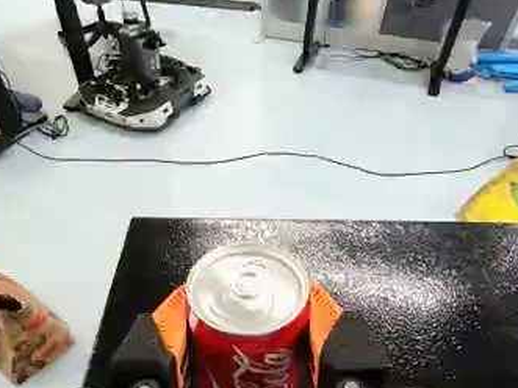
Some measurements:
Does the width of the silver lid exceed 8 cm?
no
Tell me the distance from the camera to the silver lid.
around 17.2 cm
